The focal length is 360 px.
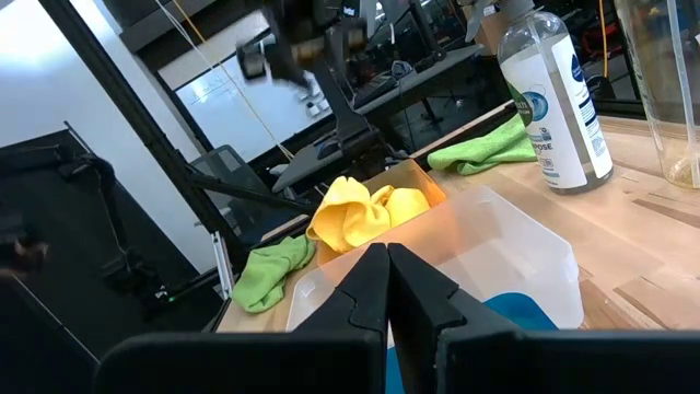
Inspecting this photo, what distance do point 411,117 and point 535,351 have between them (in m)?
1.253

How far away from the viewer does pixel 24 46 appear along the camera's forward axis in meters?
2.595

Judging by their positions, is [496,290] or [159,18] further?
[159,18]

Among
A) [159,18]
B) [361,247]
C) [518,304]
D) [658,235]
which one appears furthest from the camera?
[159,18]

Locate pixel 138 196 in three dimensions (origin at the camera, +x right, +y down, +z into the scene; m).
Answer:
(-1.870, -0.015, 3.028)

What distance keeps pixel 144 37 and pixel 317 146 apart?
306.2 centimetres

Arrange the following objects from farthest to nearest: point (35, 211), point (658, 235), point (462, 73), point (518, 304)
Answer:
point (35, 211), point (462, 73), point (658, 235), point (518, 304)

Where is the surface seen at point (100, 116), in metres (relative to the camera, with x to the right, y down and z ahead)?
(-2.062, -0.659, 2.829)

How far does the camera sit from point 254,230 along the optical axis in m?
2.513

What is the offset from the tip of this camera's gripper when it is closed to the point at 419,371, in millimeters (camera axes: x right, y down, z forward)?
(3, 17, -38)

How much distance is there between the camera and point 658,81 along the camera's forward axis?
30.5 cm

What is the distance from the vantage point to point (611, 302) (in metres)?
0.277

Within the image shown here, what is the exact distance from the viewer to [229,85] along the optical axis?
3494mm

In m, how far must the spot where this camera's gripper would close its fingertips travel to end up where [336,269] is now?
0.346

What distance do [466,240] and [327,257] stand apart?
8.01 inches

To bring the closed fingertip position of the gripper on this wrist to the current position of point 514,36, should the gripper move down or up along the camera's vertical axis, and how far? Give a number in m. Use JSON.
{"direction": "up", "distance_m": 0.189}

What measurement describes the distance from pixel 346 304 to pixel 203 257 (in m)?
3.521

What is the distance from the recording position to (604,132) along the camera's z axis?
515 mm

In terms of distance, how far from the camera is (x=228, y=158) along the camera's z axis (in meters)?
2.759

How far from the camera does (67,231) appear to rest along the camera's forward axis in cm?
230.0

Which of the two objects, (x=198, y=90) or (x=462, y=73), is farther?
(x=198, y=90)

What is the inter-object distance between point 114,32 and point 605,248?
4.359m

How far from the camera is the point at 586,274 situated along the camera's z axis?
31.4cm

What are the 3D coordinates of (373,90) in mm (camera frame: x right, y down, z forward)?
(61, -356, 1166)

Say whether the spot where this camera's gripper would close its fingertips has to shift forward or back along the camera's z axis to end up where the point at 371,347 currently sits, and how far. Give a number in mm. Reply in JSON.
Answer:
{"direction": "back", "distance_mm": 74}

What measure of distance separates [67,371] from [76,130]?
5.977ft
